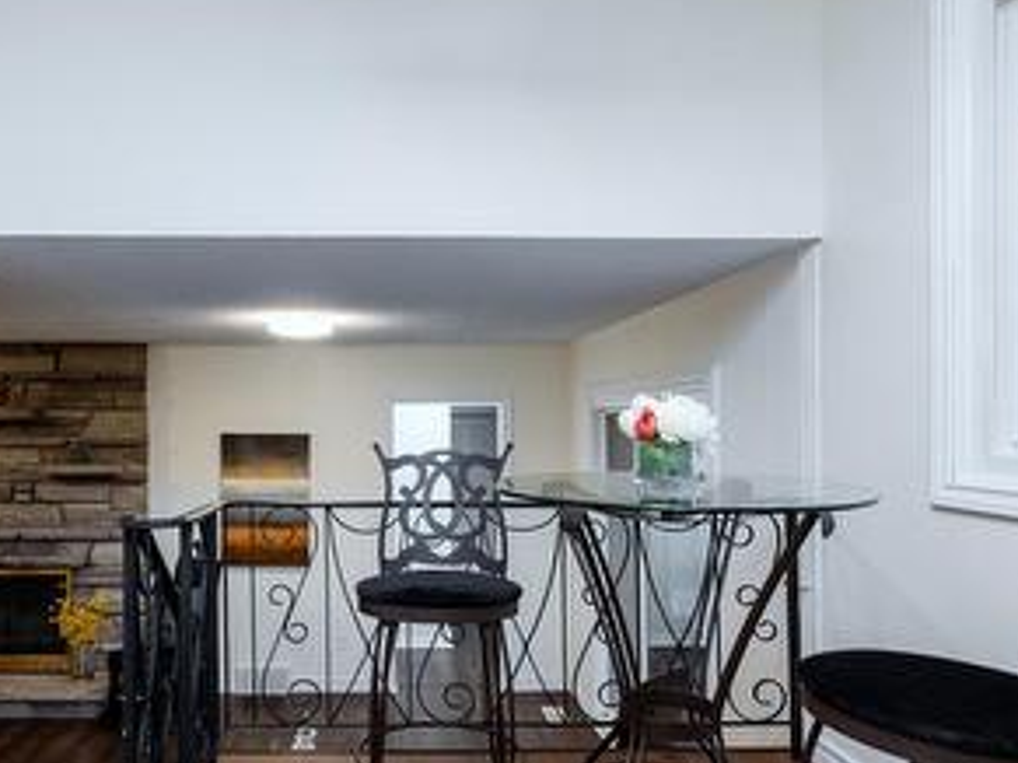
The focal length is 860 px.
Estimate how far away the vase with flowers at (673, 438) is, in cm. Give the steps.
Opposite edges: (667, 392), (667, 497)
Real size ≈ 25.3 cm
Size in pixels = 497 - 392 = 105 px
Distance from the camera = focal length * real size / size in pixels = 860 * 25.3 / 105 = 207.2 cm
